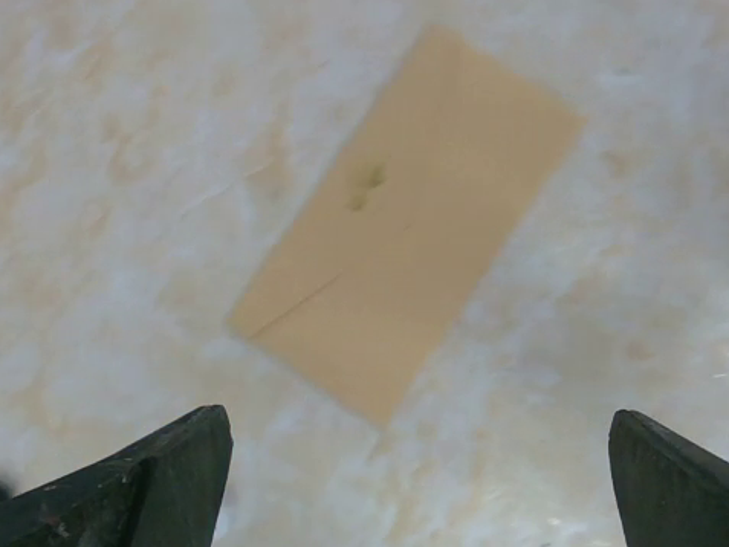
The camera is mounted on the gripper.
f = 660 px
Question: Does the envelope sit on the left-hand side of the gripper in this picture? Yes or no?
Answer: yes

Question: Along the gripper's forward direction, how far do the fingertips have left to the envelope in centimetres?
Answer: 20.6

